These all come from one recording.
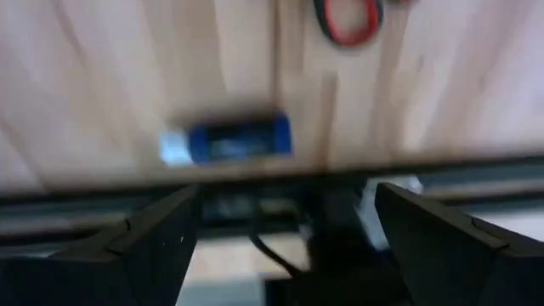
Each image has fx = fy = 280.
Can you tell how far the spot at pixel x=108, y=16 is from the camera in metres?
0.172
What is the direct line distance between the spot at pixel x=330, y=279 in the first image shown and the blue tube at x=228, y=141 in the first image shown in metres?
0.117
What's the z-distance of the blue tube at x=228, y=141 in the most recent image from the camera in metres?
0.202
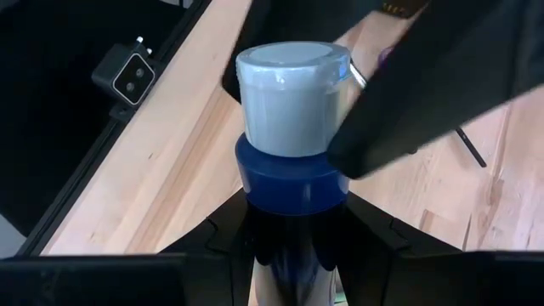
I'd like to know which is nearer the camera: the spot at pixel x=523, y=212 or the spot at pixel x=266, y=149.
spot at pixel x=266, y=149
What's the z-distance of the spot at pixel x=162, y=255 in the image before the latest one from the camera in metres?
0.075
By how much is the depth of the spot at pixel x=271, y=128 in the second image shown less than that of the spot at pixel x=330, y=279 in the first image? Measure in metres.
0.119
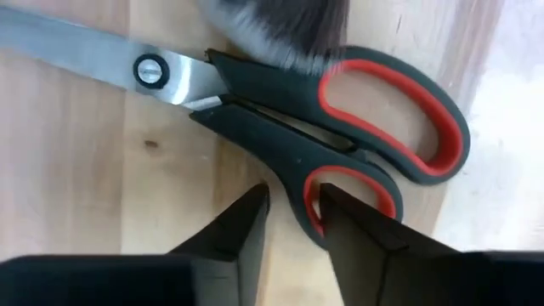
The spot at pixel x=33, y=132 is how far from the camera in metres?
0.080
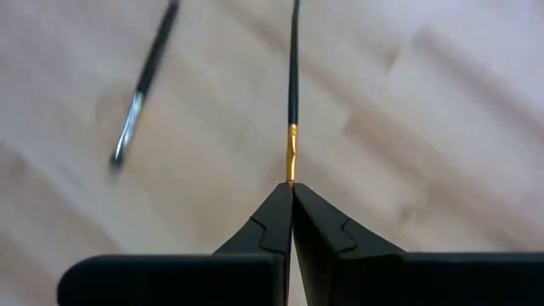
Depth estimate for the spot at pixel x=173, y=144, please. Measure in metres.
0.201
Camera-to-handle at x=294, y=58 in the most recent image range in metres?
0.206
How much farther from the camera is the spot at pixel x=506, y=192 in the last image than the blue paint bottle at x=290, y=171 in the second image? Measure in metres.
0.132
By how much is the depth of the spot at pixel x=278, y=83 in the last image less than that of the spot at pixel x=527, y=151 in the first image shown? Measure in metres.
0.065
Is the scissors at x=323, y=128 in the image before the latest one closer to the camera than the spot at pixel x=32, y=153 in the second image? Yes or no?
yes
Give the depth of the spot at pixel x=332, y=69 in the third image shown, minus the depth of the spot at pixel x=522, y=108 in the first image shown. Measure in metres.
-0.157
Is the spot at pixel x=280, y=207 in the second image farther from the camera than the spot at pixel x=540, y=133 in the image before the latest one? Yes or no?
no
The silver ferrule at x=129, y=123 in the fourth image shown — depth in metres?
0.203
